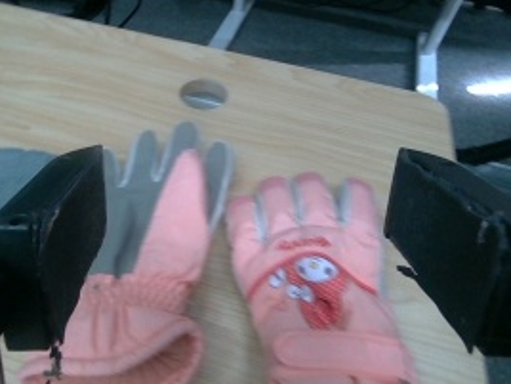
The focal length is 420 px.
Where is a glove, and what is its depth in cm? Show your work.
Location: (302, 235)
Endpoints: (249, 301), (381, 270)
Size in the image = √((381 − 249)² + (301 − 270)²) = 136 px
Actual size ≈ 8.5 cm
Distance from the camera = focal length × actual size ÷ size in the image = 420 × 8.5 ÷ 136 = 26.2 cm
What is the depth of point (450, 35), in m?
1.68
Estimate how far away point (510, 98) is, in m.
1.41
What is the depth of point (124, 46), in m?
0.49
